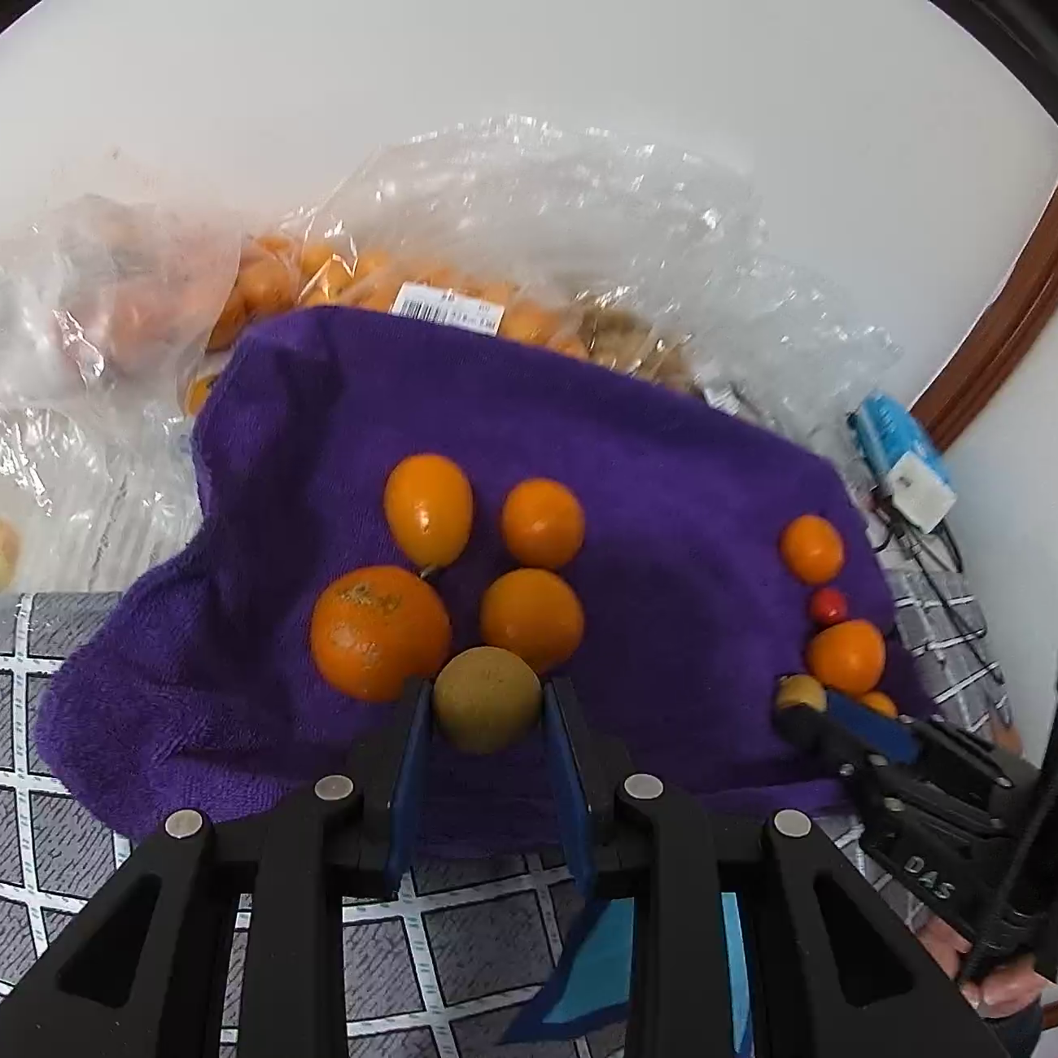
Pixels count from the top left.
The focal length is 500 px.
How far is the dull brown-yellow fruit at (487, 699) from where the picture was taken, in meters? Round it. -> Approximately 0.11 m.
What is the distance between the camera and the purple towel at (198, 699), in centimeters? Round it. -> Approximately 10 cm.
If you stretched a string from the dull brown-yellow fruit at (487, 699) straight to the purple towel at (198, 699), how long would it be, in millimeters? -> Approximately 70 mm.
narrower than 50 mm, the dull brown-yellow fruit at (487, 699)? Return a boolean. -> True
